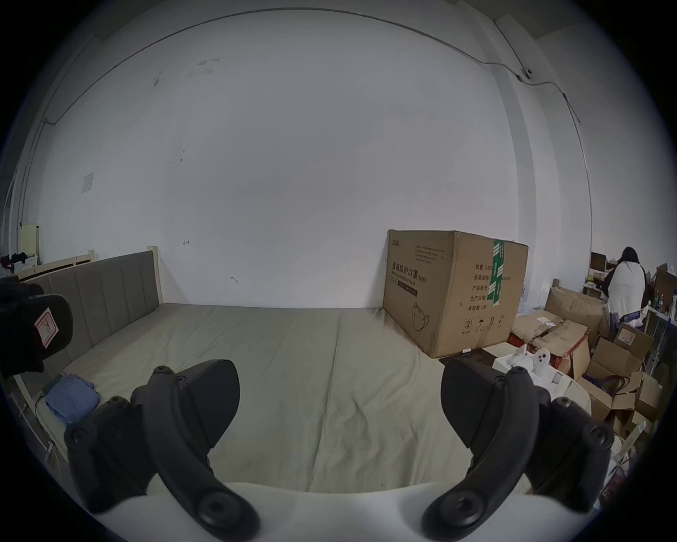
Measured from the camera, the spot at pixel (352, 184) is 1.10 m away.
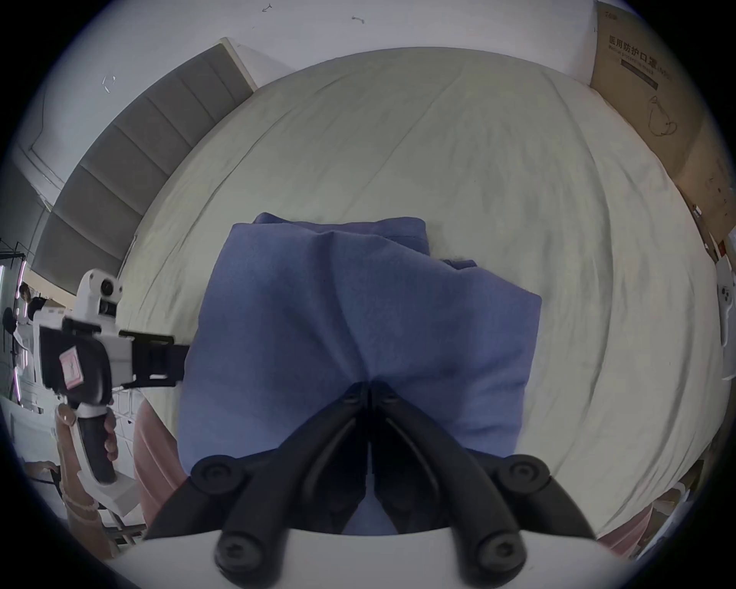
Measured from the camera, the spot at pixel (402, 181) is 0.17 m away.
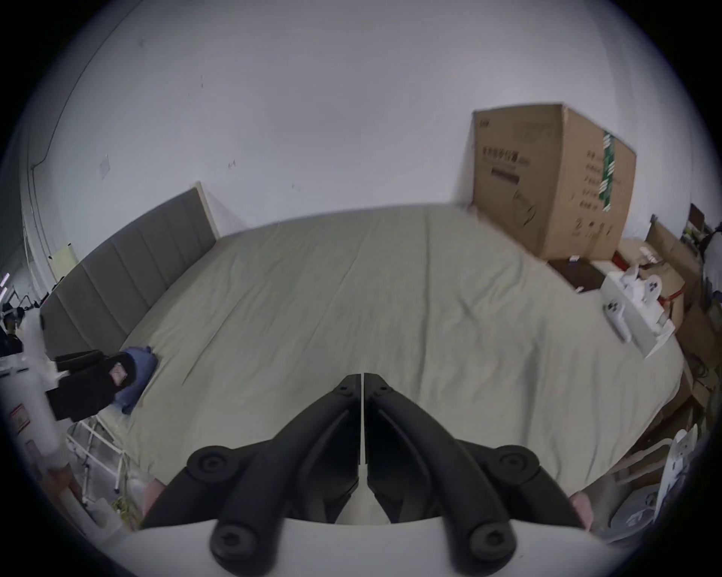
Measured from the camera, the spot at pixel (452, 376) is 0.30 m away.
